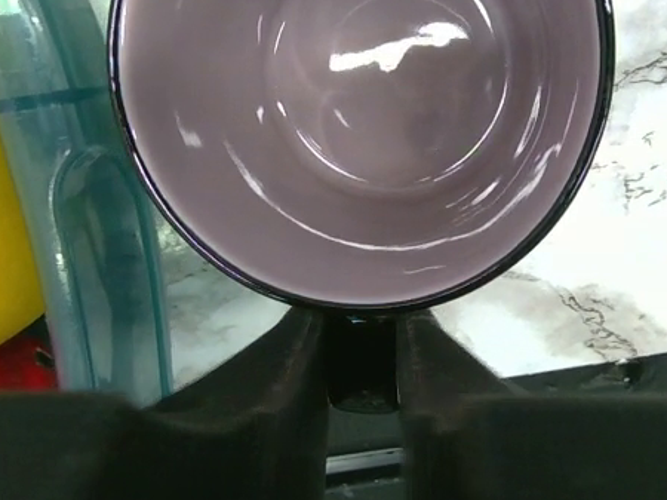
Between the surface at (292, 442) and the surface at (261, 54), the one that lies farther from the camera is the surface at (261, 54).
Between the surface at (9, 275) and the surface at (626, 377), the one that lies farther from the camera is the surface at (626, 377).
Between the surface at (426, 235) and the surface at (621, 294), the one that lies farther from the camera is the surface at (621, 294).
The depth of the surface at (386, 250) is 119 mm.
